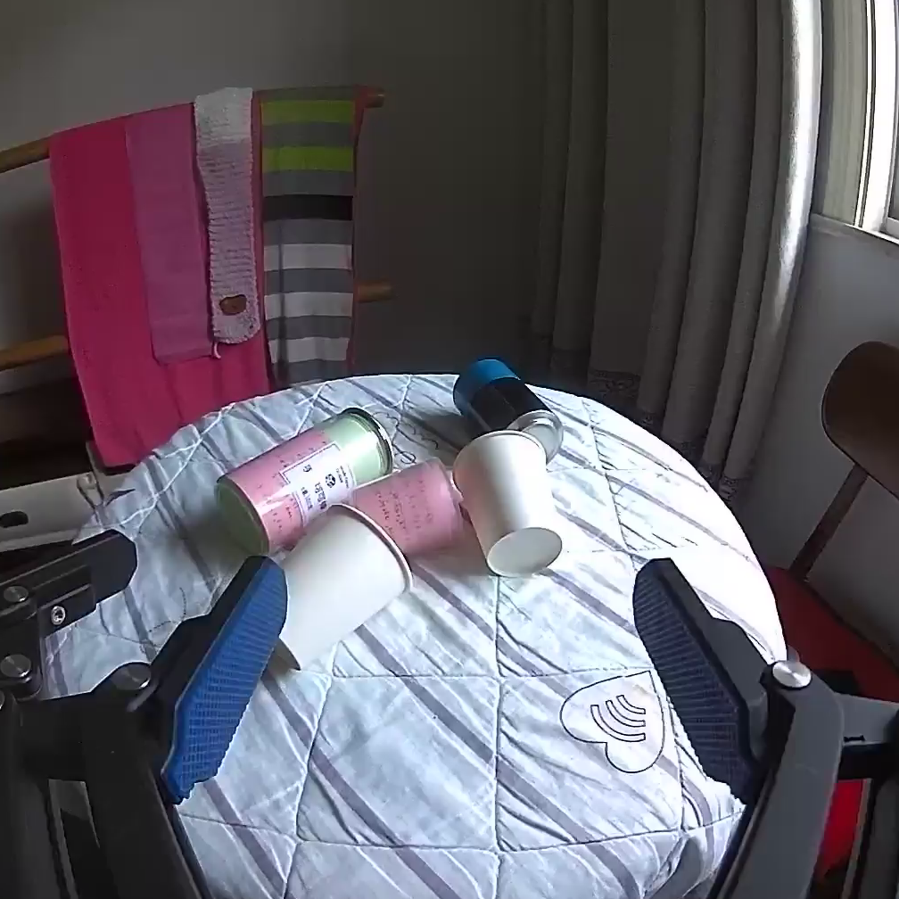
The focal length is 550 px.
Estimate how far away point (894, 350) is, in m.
0.568
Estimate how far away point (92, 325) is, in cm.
100.7
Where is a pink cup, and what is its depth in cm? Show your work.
Position in the image: (415, 503)
Opposite edges: (393, 473), (427, 551)
Size in the image = sqrt((427 - 393)^2 + (551 - 473)^2) = 85 px
Actual size ≈ 5.8 cm
Depth = focal length * actual size / size in the image = 550 * 5.8 / 85 = 37.5 cm
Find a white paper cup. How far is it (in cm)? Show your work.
Position in the image: (499, 474)
Opposite edges: (492, 433), (521, 575)
Size in the image = sqrt((521 - 492)^2 + (575 - 433)^2) = 145 px
Actual size ≈ 10.4 cm
Depth = focal length * actual size / size in the image = 550 * 10.4 / 145 = 39.4 cm
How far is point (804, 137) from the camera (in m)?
0.604
